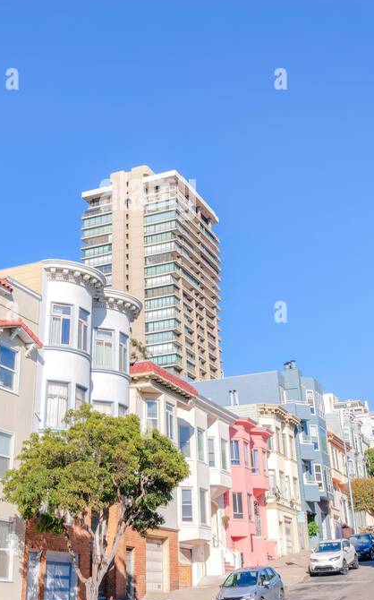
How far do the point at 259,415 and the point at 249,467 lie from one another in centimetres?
684

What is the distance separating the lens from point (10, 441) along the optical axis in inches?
1042

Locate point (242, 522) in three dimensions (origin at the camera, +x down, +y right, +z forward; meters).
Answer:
(12.38, 3.03, 46.98)

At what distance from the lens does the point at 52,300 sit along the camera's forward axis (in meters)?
30.3

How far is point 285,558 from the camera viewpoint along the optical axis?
52.8 metres

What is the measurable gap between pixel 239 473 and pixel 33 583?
22249 mm

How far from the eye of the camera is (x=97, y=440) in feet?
76.7

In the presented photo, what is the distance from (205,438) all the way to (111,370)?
11601 millimetres

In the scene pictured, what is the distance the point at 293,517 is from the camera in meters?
59.1

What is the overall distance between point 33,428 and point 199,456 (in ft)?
50.4

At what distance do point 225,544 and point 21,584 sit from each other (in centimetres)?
2028

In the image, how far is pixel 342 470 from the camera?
78187mm

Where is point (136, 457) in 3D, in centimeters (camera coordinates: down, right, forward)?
(443, -145, 2351)

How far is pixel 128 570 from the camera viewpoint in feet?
110

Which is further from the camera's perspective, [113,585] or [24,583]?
[113,585]

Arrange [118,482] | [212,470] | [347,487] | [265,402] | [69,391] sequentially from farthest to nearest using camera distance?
[347,487], [265,402], [212,470], [69,391], [118,482]

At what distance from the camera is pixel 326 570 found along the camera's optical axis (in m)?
39.2

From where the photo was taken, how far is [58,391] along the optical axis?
2935 centimetres

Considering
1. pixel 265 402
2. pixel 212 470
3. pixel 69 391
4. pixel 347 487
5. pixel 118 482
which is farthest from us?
pixel 347 487

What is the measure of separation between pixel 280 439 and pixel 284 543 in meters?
6.79

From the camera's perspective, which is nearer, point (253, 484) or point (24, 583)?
point (24, 583)

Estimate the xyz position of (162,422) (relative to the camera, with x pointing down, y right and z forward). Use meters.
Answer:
(5.47, -1.13, 37.26)

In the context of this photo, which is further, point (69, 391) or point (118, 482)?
point (69, 391)
